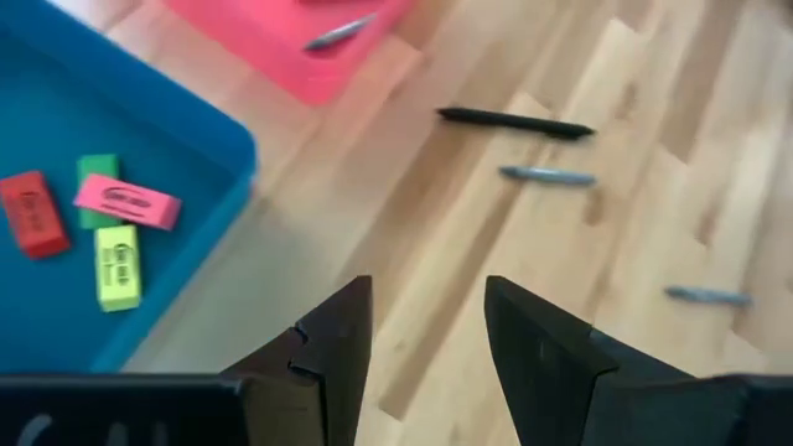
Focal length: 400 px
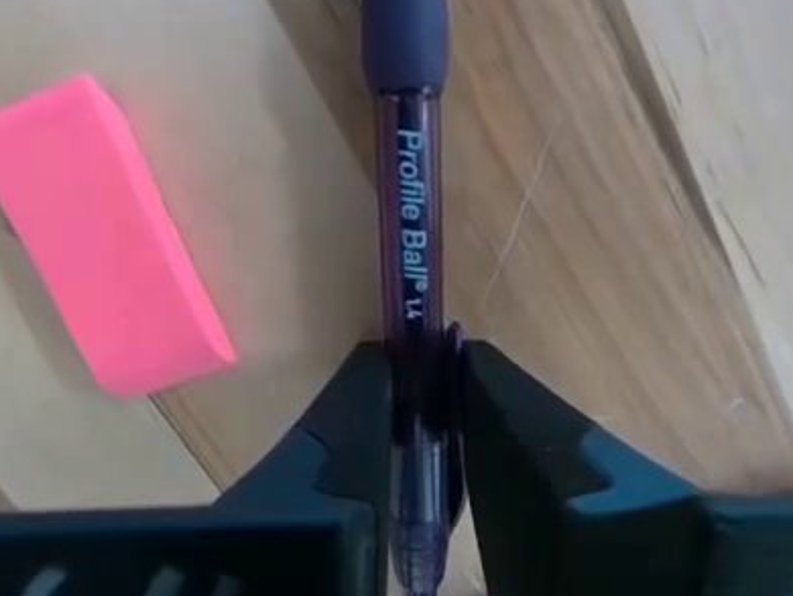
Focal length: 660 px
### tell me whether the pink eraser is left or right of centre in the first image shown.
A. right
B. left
B

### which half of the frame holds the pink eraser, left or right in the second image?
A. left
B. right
A

